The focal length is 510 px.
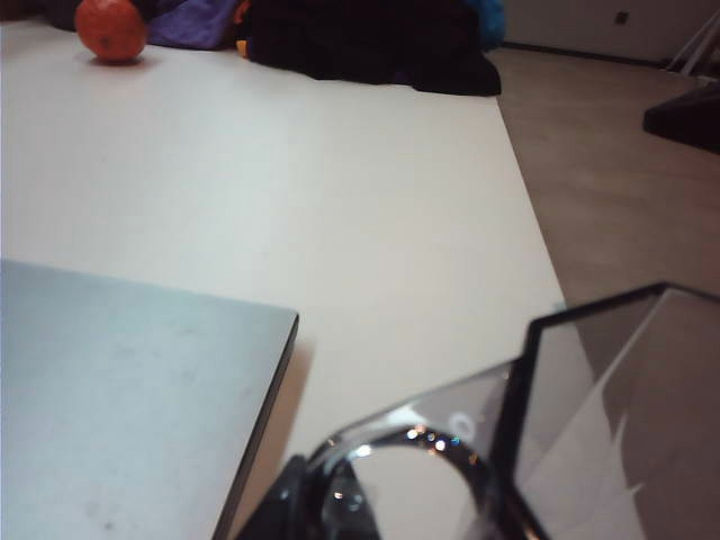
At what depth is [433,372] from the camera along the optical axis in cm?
26.8

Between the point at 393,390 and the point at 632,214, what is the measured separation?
2.17 metres

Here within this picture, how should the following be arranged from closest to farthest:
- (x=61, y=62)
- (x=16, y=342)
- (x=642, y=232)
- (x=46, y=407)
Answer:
(x=46, y=407) → (x=16, y=342) → (x=61, y=62) → (x=642, y=232)

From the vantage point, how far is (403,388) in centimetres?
25.6

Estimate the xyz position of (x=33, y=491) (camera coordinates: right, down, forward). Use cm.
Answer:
(-11.4, 7.5, 17.3)

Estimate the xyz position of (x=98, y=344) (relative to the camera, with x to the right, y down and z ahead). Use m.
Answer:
(-0.122, 0.033, 0.231)

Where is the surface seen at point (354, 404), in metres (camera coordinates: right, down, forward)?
(-0.007, 0.064, 0.245)

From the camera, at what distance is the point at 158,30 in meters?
0.72

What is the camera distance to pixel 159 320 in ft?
0.82

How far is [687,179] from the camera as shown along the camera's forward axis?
8.304 feet

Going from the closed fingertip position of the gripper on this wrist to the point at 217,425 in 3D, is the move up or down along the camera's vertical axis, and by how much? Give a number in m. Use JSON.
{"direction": "down", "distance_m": 0.023}

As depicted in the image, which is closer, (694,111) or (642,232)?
(694,111)

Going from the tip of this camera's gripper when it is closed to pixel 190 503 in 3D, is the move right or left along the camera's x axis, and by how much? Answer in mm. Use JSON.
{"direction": "left", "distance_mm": 53}

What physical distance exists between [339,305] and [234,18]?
0.60 metres

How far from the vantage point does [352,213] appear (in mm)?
398

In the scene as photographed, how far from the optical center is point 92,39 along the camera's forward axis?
1.973 ft

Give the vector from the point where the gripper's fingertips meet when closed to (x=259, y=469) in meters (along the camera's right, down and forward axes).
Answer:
(-0.036, 0.044, 0.117)

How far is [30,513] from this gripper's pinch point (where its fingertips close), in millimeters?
131

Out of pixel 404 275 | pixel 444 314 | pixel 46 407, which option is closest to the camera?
pixel 46 407

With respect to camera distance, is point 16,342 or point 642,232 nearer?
point 16,342

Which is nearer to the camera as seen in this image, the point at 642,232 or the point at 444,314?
the point at 444,314

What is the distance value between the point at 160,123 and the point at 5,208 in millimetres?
189

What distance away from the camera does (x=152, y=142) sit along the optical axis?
1.515ft

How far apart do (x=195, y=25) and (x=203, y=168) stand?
1.316 feet

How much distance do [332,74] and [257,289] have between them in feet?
1.54

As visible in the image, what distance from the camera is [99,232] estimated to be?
1.109ft

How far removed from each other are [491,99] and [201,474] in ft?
2.11
